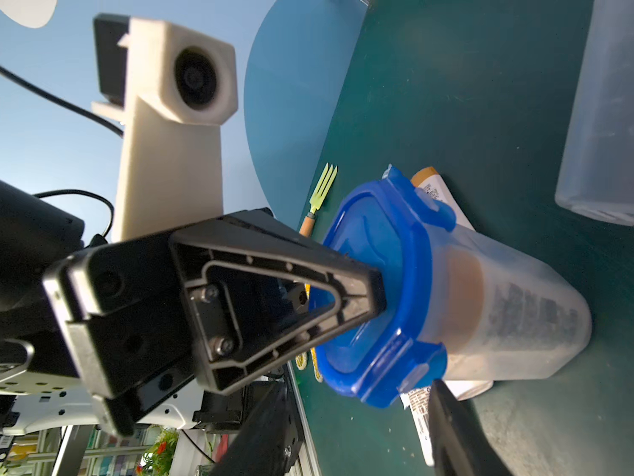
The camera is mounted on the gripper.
Operator: I need to know whether the blue lid at 374,361 is less than 30 millimetres from the hand's fingertips. Reply YES or NO.
Robot: YES.
